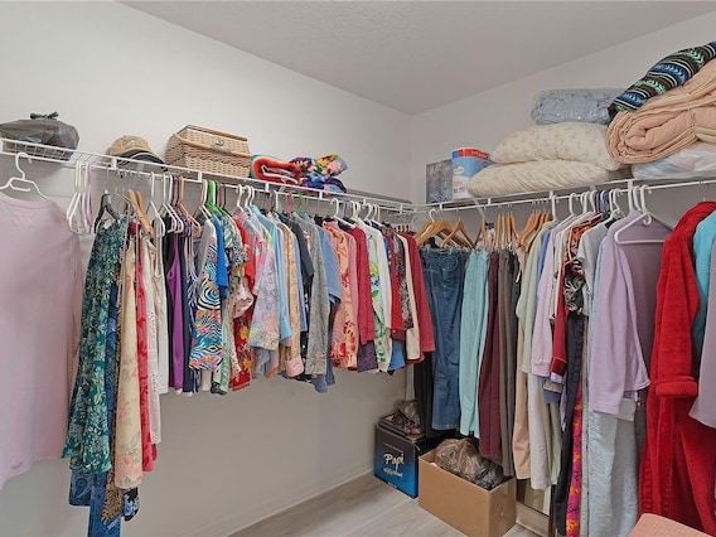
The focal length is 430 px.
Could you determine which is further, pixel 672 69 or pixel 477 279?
pixel 477 279

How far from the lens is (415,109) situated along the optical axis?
303cm

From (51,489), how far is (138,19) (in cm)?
203

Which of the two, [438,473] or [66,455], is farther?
[438,473]

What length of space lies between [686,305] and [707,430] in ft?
1.38

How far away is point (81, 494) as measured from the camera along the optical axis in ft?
4.47

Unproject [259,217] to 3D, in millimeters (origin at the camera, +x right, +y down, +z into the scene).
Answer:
(-421, -216, 1808)

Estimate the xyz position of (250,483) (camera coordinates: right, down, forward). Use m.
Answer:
(-0.58, 1.15, 2.28)

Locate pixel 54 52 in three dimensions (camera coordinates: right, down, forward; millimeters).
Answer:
(-1209, -861, 1670)

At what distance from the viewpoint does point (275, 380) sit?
238 cm

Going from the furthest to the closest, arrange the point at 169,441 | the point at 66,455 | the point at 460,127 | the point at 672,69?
the point at 460,127, the point at 169,441, the point at 672,69, the point at 66,455

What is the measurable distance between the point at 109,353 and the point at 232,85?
1501 millimetres

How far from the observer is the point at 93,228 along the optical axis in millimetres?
1586

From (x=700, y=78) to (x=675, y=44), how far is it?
55 centimetres

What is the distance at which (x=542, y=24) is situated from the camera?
6.56 feet

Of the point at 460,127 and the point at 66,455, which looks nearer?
the point at 66,455

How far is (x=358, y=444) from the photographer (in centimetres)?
283

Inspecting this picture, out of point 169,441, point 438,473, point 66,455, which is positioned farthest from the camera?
point 438,473

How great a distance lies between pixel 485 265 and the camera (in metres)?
2.20

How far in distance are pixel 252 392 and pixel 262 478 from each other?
489mm

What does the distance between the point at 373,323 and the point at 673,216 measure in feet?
4.76

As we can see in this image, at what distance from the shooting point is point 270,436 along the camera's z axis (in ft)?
7.75

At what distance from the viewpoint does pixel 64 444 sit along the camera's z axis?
58.2 inches
